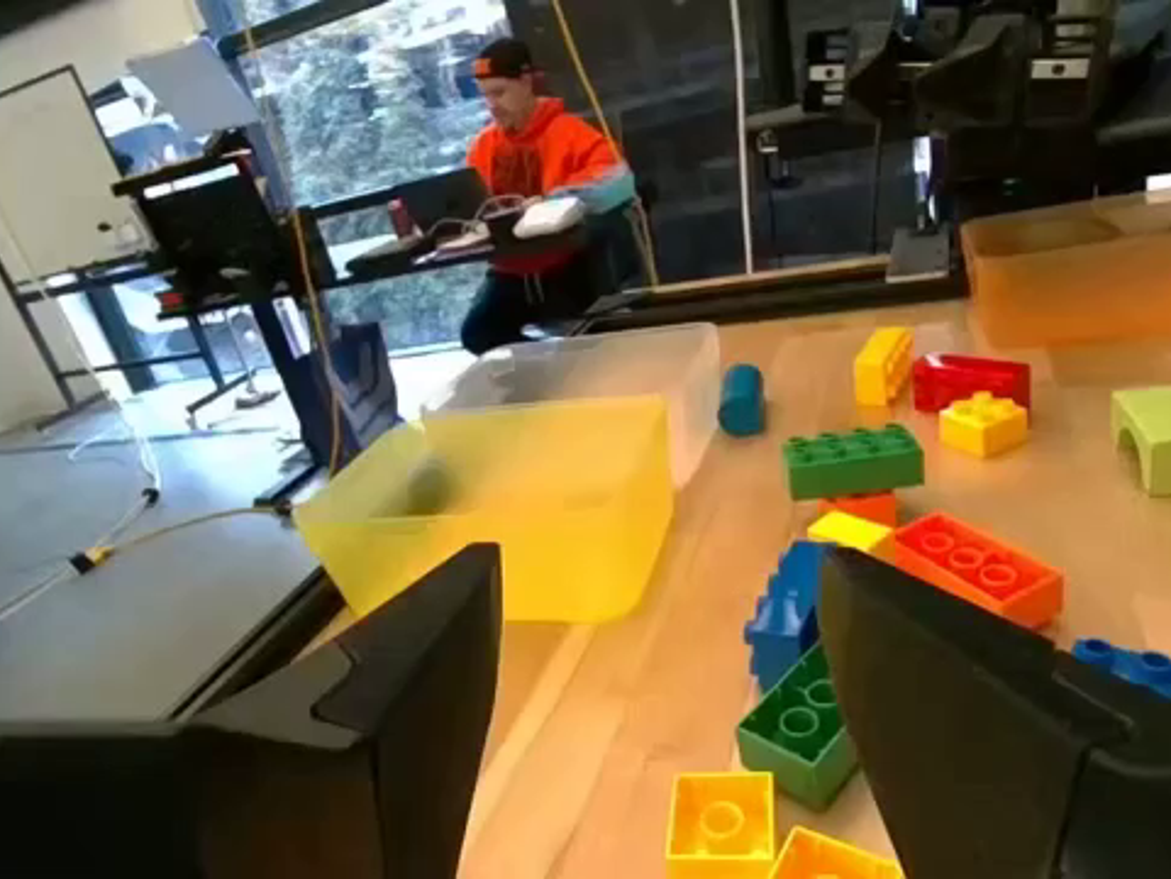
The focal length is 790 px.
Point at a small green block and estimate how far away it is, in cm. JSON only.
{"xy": [859, 462], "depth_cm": 38.2}
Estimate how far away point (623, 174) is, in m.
2.30
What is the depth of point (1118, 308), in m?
0.51
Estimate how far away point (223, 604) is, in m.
2.35
